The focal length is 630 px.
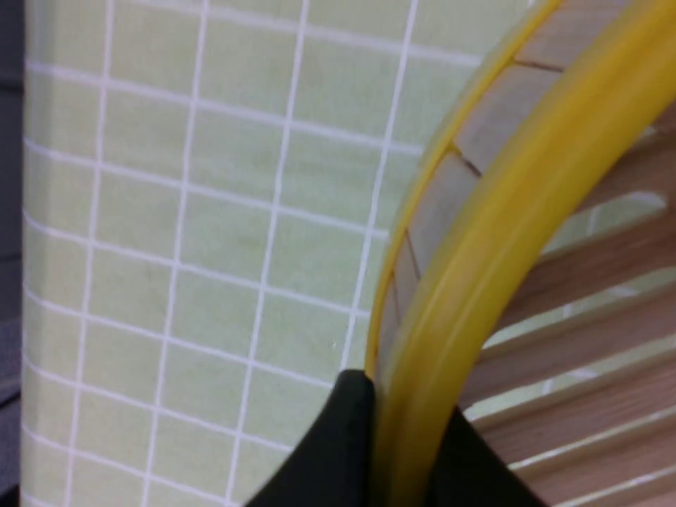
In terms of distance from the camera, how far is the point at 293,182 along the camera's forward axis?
0.949 ft

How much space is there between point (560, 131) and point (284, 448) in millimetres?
282

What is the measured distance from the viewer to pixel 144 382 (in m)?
0.33

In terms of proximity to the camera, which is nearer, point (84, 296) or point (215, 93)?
point (215, 93)

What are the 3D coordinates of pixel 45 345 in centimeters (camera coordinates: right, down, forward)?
(-15.3, 4.8, 34.4)

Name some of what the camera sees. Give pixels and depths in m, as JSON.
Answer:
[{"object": "steamer", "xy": [555, 177], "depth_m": 0.063}]

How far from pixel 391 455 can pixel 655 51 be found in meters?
0.06

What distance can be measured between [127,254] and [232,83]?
0.10 meters

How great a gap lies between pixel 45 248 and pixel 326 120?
0.531 ft

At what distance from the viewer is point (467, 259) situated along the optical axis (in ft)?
0.22

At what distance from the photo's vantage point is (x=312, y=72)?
0.28 m

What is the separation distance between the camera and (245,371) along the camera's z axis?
31.6 centimetres

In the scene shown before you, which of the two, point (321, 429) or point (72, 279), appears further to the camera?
point (72, 279)

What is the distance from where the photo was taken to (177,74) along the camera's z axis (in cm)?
29.5

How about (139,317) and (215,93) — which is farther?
(139,317)

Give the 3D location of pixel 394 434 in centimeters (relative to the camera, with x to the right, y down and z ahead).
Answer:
(0.7, 2.3, 8.1)

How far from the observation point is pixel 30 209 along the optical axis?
330 millimetres

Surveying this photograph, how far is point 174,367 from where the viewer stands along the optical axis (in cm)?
32.6
